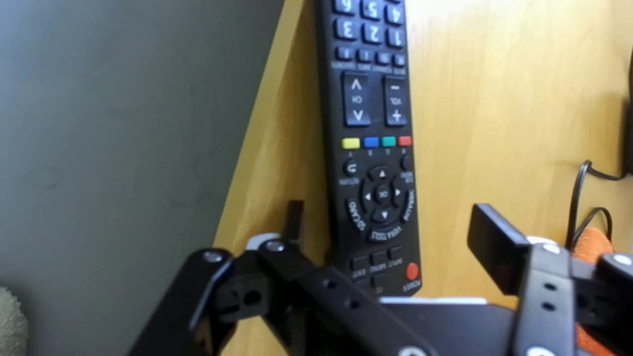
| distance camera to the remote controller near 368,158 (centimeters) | 15.6 |
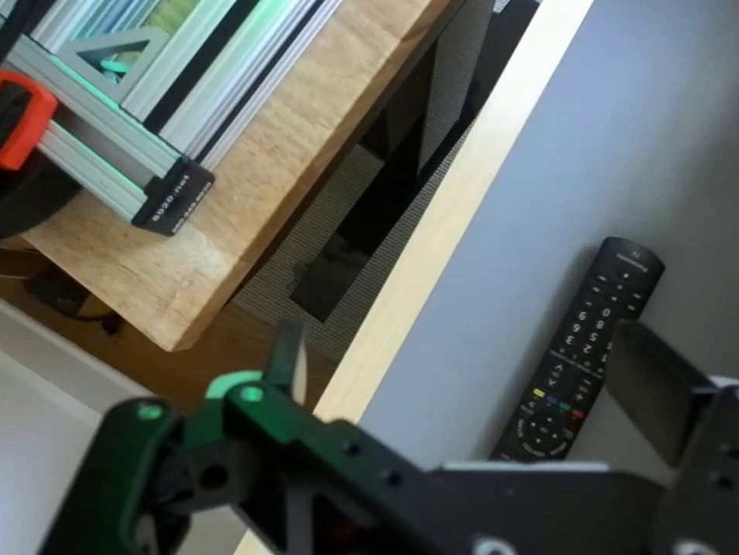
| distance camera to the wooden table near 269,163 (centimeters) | 27.9 |
